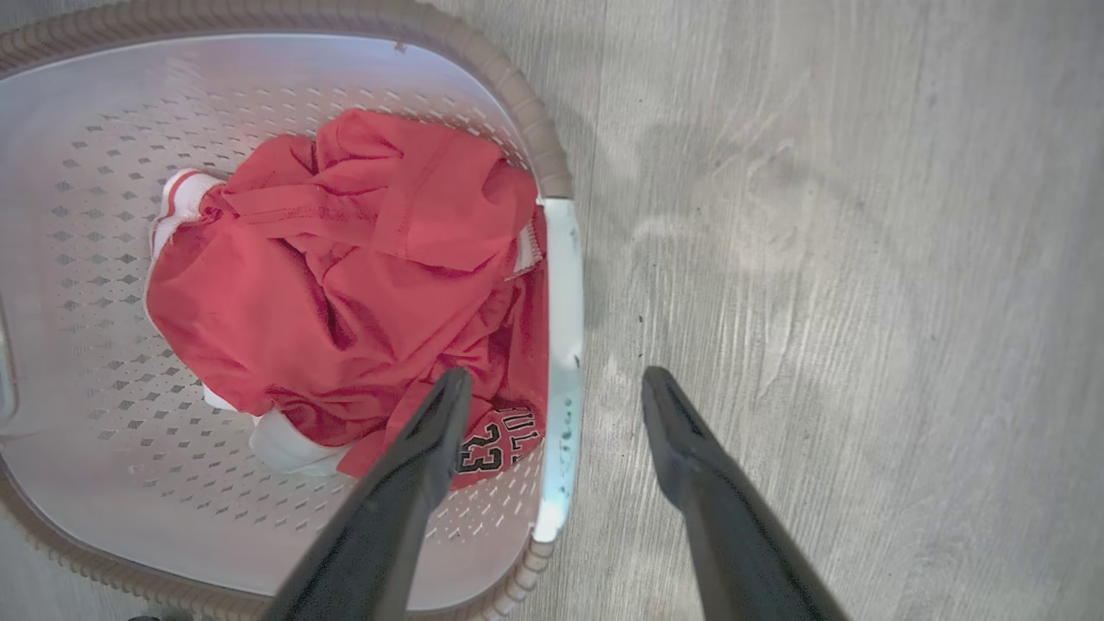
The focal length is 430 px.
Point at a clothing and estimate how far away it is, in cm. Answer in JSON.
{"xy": [347, 274], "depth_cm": 23.6}
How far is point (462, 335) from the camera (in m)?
0.257
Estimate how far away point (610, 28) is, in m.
0.277
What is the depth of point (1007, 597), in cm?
27.2
